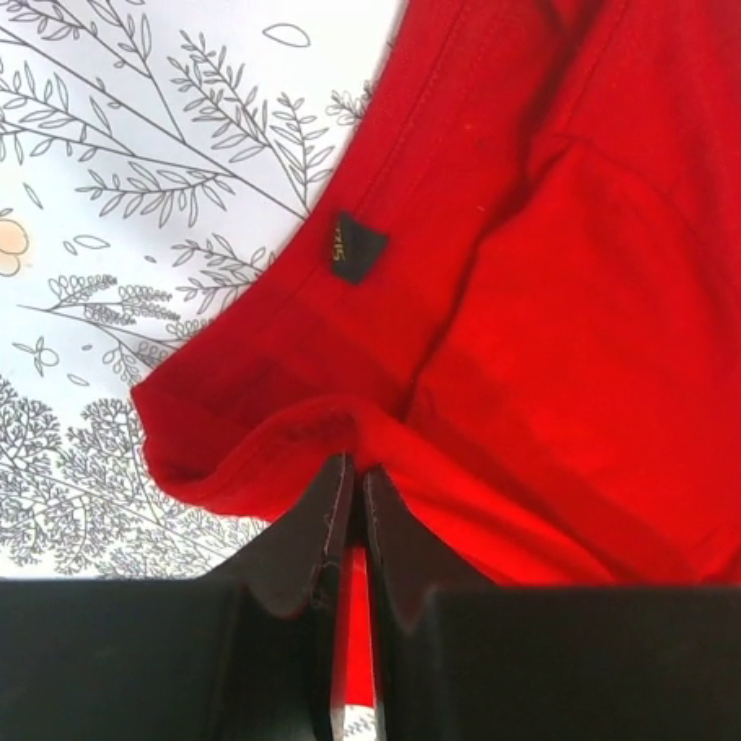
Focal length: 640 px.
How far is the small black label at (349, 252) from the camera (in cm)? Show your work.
Physical span ≈ 1.6 cm
Opposite edges: (337, 275), (364, 227)
Span in the image = √((364 - 337)² + (275 - 227)²) = 55 px
Distance from the camera = focal length · physical span / span in the image = 640 · 1.6 / 55 = 18.6 cm
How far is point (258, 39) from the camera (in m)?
0.16
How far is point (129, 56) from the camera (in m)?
0.16
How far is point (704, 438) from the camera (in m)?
0.22
